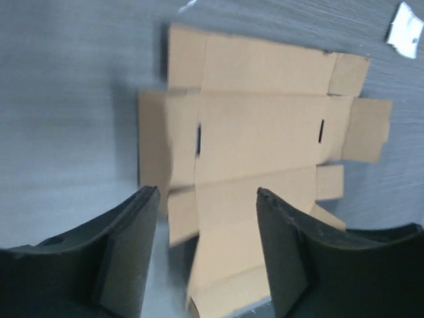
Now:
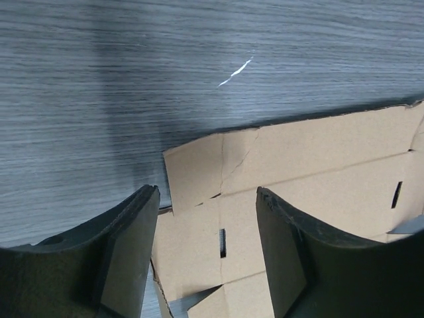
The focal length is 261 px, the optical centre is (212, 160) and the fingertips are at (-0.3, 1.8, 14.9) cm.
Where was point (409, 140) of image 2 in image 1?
[326, 84]
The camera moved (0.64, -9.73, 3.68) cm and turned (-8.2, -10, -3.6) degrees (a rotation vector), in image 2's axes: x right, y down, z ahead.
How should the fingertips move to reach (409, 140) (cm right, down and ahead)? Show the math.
Same point in image 1: (326, 84)
Lens distortion: small
Corrected for the turn = (326, 84) rotated by (8.2, 10, 3.6) degrees = (401, 41)
Disparity in y = 41 - 140 = -99 px
Pixels from centre = 41 - 160 = -119 px
Depth = (focal length * move down - pixels from centre * move ahead) / disparity = (261 * (-9.73) - (-119) * 3.68) / (-99) = (-2539.53 - (-437.92)) / (-99) = -2101.61 / (-99) = 21.2 cm
Right of the camera ≈ 16.2 cm
Down from the camera ≈ -1.7 cm
Offset = (right, down, depth) - fingertips = (16.2, -1.7, 21.2) - (-0.3, 1.8, 14.9) = (16.5, -3.5, 6.3) cm
If I closed now, would that point be between the fingertips? no
